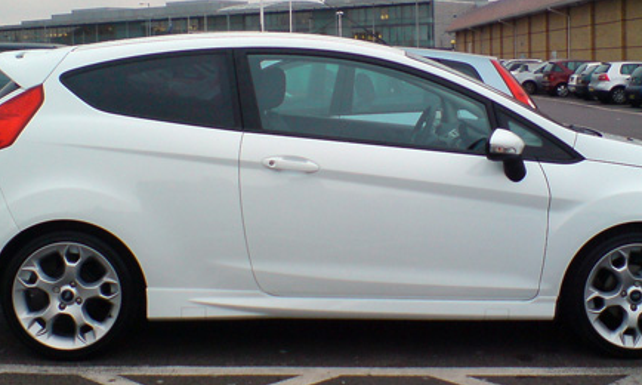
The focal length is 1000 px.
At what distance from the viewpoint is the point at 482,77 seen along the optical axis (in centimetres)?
848

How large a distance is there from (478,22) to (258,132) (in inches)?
2718

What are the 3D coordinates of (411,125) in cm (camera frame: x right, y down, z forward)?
(46, -34, 508)

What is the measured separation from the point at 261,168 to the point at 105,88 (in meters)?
0.93

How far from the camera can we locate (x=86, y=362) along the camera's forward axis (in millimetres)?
5141

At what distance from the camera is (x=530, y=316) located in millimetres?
5042

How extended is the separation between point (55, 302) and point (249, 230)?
106 centimetres

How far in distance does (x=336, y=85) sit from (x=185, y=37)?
0.87 metres

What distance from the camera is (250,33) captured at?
5365 mm

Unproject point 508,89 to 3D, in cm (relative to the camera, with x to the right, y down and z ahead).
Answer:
(157, -86, 834)

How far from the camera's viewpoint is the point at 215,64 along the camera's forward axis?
5.17m

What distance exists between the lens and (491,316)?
5.04 metres

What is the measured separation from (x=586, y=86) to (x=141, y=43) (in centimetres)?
3609

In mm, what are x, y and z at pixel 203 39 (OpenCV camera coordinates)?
(-618, -805, 5277)

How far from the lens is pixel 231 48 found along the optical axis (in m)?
5.17

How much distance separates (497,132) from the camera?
4.85m

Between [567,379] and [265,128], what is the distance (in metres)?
1.91

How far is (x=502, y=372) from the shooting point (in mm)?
4897
